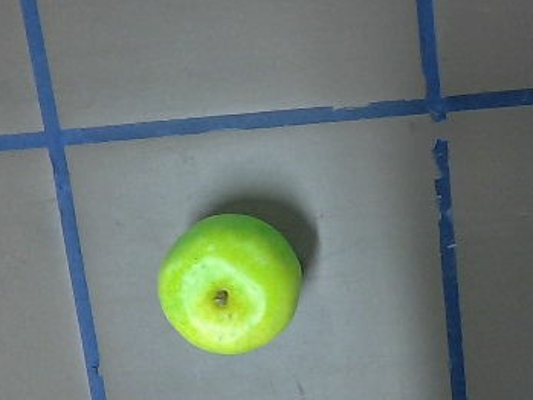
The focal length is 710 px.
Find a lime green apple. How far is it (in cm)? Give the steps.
Pixel: (231, 272)
Opposite edges: (181, 333), (280, 234)
Apparent size = √((280 − 181)² + (333 − 234)²) = 140 px
Physical size ≈ 8.0 cm
Depth = focal length × physical size ÷ apparent size = 710 × 8.0 ÷ 140 = 40.6 cm
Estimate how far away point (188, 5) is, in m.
0.427
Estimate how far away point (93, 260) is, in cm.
45.8
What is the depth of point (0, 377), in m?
0.474
